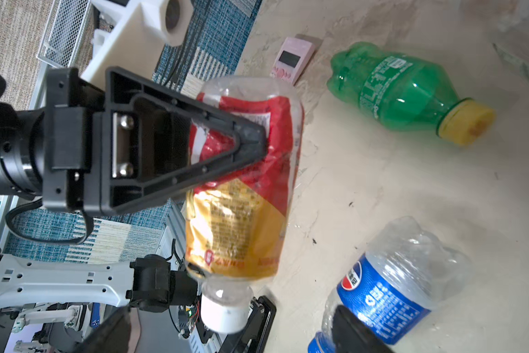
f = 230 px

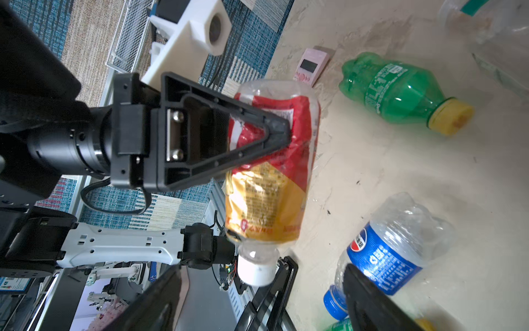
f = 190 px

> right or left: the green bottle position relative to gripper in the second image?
Right
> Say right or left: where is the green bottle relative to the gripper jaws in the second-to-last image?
Right
